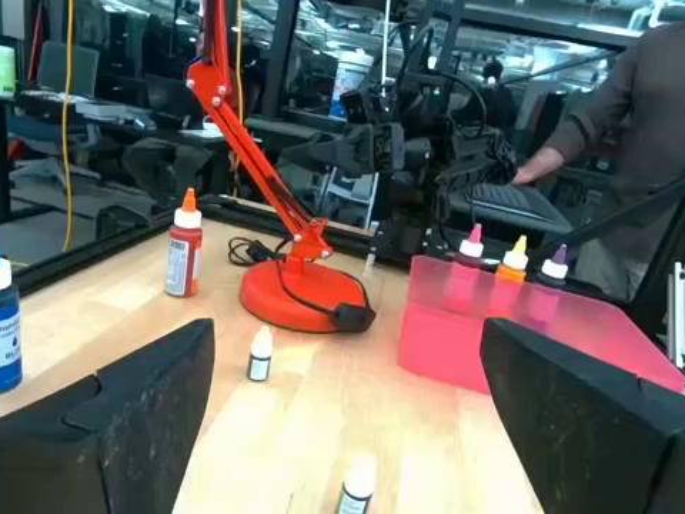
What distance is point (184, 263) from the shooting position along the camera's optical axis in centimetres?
48.9

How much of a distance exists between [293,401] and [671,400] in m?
0.34

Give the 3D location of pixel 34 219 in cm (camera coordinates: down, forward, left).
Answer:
(-23.5, 271.2, 190.4)

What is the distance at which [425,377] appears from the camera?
0.47m

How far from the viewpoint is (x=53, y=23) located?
340.2 centimetres

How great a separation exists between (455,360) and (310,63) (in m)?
1.17

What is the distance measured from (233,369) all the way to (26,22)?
426.7 cm

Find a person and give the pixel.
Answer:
[648, 116]

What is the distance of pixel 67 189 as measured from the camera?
295.5cm

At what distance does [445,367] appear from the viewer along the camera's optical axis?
46.3cm

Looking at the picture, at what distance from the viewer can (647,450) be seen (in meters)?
0.06

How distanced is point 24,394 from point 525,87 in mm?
3623

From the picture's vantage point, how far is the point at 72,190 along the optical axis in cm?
326.2

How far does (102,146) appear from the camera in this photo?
3.33m

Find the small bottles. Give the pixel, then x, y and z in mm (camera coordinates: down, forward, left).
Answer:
(260,354), at (84, 393, 71)

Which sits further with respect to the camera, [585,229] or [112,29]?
[112,29]

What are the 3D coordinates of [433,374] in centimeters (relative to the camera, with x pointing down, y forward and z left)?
(11.7, 46.6, -8.9)

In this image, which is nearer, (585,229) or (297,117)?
(585,229)

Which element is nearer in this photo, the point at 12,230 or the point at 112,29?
the point at 12,230
